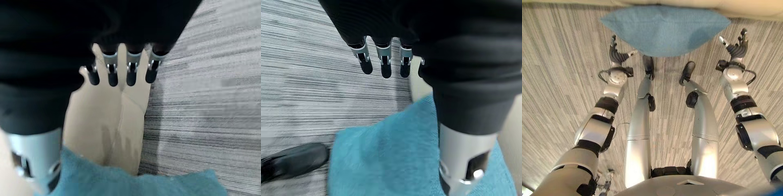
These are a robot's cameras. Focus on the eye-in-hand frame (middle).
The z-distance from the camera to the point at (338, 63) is 23.4 in.
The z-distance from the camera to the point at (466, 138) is 2.7 in.
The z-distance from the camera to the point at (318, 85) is 20.9 in.
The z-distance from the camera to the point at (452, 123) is 2.7 in.
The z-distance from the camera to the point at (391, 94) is 25.3 in.
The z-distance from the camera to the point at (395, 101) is 25.1 in.
